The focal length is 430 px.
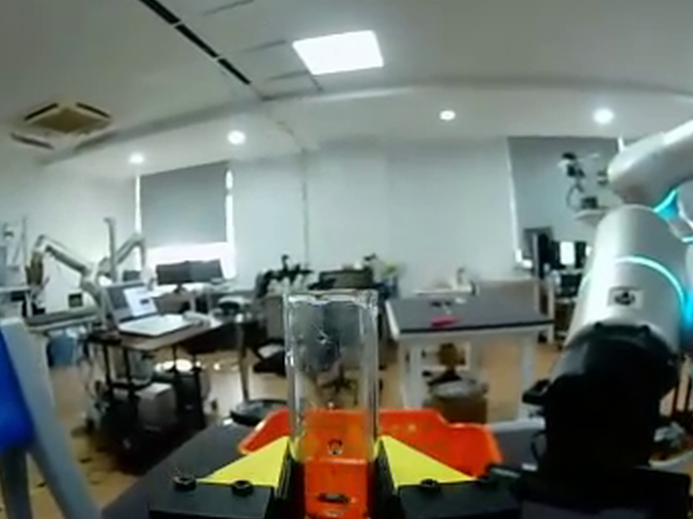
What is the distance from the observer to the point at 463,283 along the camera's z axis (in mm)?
3892

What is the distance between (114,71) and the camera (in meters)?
2.760

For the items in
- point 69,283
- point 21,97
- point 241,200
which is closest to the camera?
point 21,97

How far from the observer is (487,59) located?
10.370 feet

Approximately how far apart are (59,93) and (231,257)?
125.38 inches

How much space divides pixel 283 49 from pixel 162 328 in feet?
7.126

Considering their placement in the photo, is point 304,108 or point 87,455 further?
point 304,108

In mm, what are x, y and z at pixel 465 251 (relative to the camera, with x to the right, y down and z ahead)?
(1461, -106, 5136)

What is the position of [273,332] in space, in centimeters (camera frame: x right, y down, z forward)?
(-70.5, 70.6, 409.6)

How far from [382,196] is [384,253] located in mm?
699

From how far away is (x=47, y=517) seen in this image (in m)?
1.290

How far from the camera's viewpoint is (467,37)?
9.178ft

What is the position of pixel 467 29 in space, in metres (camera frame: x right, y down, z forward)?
(0.870, -1.652, 2.672)

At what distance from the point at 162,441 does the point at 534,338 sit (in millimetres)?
2096

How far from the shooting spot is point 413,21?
259.1 centimetres

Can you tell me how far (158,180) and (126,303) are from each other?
13.696ft

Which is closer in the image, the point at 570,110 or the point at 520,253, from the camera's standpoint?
the point at 570,110

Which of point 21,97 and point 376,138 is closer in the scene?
point 21,97

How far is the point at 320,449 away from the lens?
0.094m

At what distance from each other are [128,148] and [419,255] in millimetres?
3701

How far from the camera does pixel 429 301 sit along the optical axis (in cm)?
266.0

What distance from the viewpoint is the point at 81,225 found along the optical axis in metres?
4.927

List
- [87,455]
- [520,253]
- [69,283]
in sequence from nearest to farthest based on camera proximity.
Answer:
[87,455], [69,283], [520,253]
